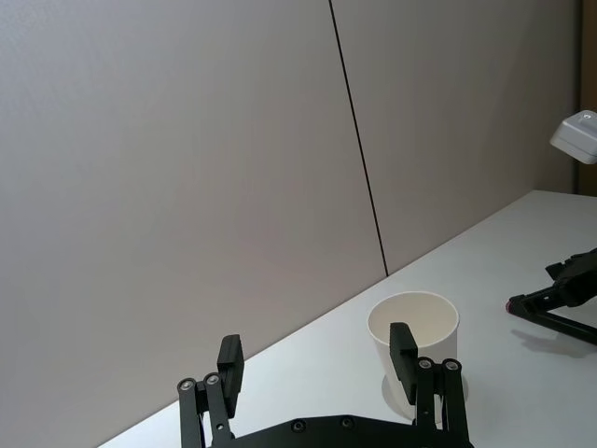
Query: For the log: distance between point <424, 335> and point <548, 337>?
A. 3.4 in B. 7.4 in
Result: B
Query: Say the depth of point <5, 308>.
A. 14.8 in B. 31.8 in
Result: A
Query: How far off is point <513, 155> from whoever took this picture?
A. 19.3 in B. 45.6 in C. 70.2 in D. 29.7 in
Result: D
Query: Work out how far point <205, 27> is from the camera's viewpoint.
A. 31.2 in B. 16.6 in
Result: B
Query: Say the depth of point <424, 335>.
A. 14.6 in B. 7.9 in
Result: A
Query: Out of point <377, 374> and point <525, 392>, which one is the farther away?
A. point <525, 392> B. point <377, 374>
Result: B
